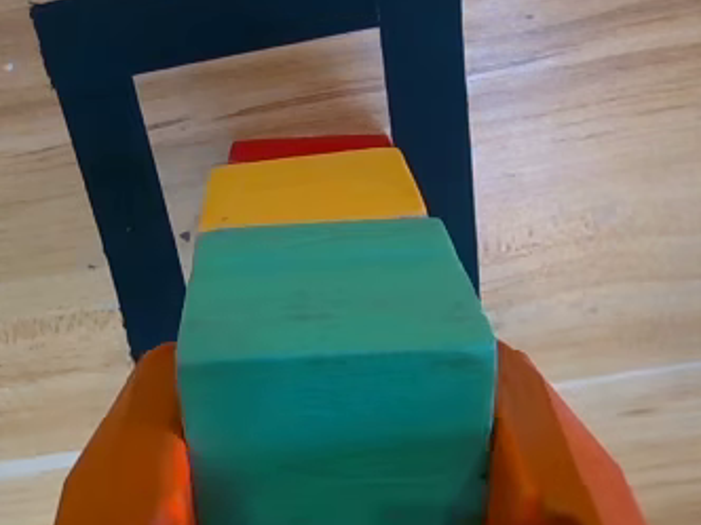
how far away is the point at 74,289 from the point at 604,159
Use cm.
About 14.8 cm
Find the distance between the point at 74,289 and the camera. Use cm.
About 22.9 cm
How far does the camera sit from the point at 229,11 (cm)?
About 20.3 cm
